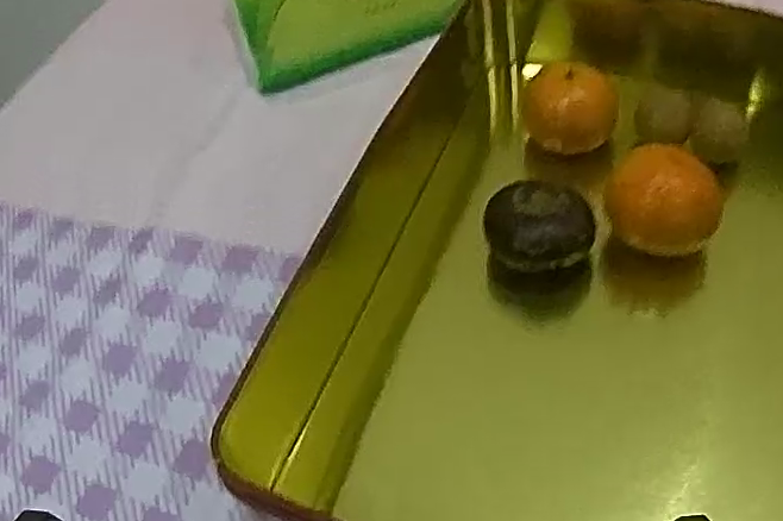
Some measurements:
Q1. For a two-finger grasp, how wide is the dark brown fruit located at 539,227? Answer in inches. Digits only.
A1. 1.5

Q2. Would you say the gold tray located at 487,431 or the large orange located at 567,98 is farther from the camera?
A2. large orange

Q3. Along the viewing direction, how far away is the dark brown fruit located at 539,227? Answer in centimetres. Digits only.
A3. 23.3

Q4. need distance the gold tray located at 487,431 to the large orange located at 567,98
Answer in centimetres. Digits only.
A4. 13.1

